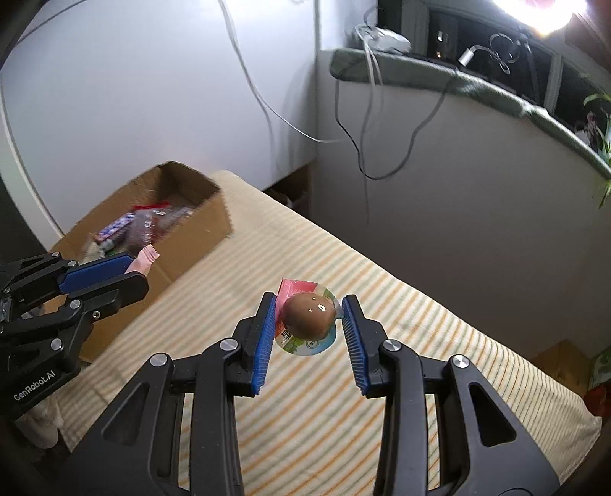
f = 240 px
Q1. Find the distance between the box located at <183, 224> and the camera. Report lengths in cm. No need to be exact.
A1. 20 centimeters, roughly.

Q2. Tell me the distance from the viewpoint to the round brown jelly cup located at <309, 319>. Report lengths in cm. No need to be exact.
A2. Its depth is about 11 centimeters.

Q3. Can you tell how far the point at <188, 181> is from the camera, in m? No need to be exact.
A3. It's about 0.29 meters away.

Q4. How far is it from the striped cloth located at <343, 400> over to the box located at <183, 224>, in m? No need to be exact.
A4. Roughly 0.21 meters.

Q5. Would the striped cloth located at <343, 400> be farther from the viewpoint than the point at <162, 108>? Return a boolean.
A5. False

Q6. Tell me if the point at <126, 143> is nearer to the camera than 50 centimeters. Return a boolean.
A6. True

